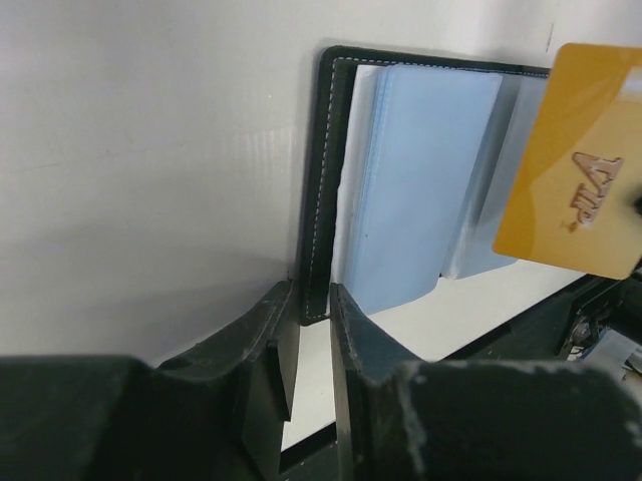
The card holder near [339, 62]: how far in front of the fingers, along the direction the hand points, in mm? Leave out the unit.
32
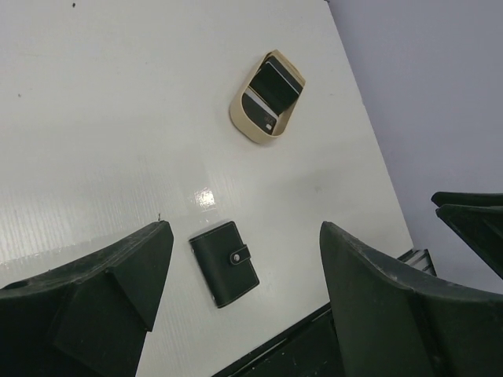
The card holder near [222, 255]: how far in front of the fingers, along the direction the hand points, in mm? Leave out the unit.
119
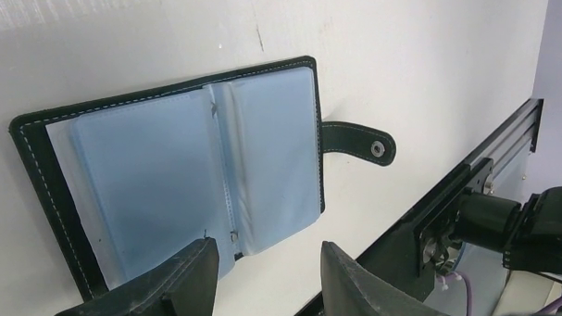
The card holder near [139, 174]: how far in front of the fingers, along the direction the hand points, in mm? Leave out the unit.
22
